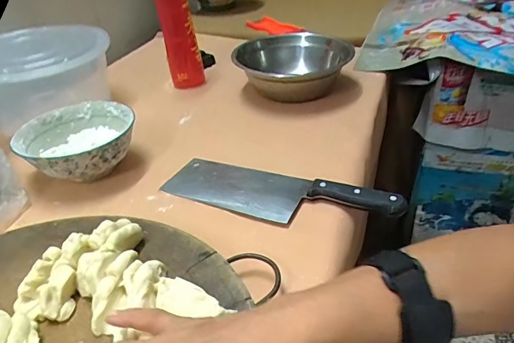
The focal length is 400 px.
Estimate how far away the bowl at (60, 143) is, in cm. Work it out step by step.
Opposite edges: (9, 141), (130, 140)
Actual size ≈ 16.4 cm
Size in pixels = sqrt((130 - 9)^2 + (141 - 140)^2) = 121 px
Distance from the camera = focal length * actual size / size in pixels = 400 * 16.4 / 121 = 54.2 cm
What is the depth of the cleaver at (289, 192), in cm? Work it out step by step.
Opposite edges: (172, 176), (401, 215)
Actual size ≈ 27.6 cm
Size in pixels = sqrt((401 - 172)^2 + (215 - 176)^2) = 232 px
Distance from the camera = focal length * actual size / size in pixels = 400 * 27.6 / 232 = 47.6 cm
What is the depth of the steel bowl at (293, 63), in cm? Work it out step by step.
Opposite edges: (231, 53), (355, 53)
Actual size ≈ 21.7 cm
Size in pixels = 355 - 231 = 124 px
Distance from the camera = focal length * actual size / size in pixels = 400 * 21.7 / 124 = 70.0 cm
